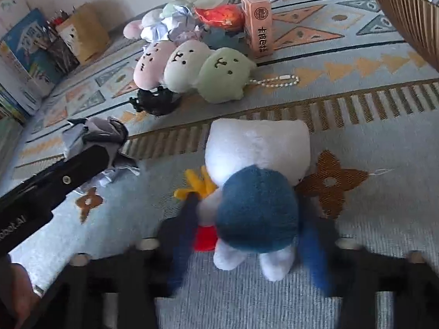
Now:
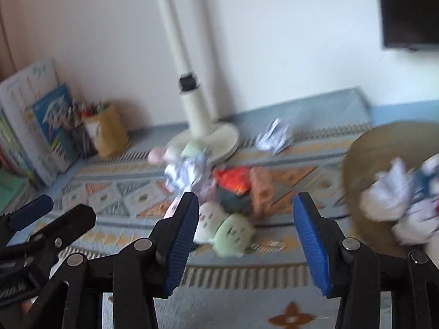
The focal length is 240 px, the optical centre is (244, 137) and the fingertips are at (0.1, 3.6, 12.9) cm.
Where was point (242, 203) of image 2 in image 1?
[234, 42]
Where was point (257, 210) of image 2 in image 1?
[255, 42]
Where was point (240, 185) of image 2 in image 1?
[227, 15]
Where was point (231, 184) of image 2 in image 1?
[217, 17]
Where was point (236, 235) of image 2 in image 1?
[226, 67]
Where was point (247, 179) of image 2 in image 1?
[237, 9]
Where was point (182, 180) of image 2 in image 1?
[160, 40]
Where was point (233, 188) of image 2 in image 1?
[219, 21]
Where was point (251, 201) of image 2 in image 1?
[245, 36]
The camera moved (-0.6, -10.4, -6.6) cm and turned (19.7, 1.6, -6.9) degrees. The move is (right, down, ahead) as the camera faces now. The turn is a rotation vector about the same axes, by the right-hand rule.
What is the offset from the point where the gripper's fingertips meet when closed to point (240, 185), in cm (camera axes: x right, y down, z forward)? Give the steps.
Same point in image 1: (227, 15)
Lens distortion: too large to triangulate
Estimated depth ≈ 30.5 cm
Right of the camera = (x - centre x) · depth / focal length = (240 - 244) · 30.5 / 240 = -0.5 cm
Down from the camera = (y - centre y) · depth / focal length = (185 - 137) · 30.5 / 240 = 6.1 cm
From the fingertips = (right, down, depth) - fingertips = (-0.5, 6.1, 30.5) - (0.1, 3.6, 12.9) = (-0.6, 2.5, 17.6) cm
Would the fingertips close on that exact spot? no
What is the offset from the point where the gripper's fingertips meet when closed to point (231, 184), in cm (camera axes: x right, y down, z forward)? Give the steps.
Same point in image 1: (217, 17)
Lens distortion: too large to triangulate
Estimated depth ≈ 31.0 cm
Right of the camera = (x - centre x) · depth / focal length = (231 - 244) · 31.0 / 240 = -1.7 cm
Down from the camera = (y - centre y) · depth / focal length = (184 - 137) · 31.0 / 240 = 6.1 cm
From the fingertips = (right, down, depth) - fingertips = (-1.7, 6.1, 31.0) - (0.1, 3.6, 12.9) = (-1.8, 2.5, 18.1) cm
Would the fingertips close on that exact spot? no
